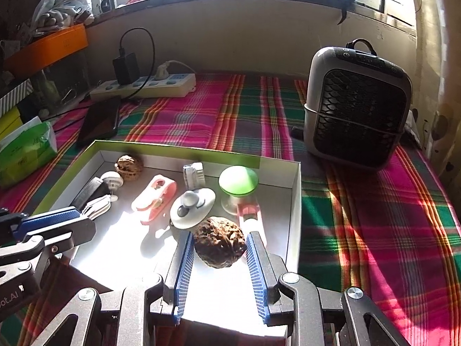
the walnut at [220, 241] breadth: 1.1 inches
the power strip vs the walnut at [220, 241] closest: the walnut
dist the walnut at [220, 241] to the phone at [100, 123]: 12.9 inches
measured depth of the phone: 12.9 inches
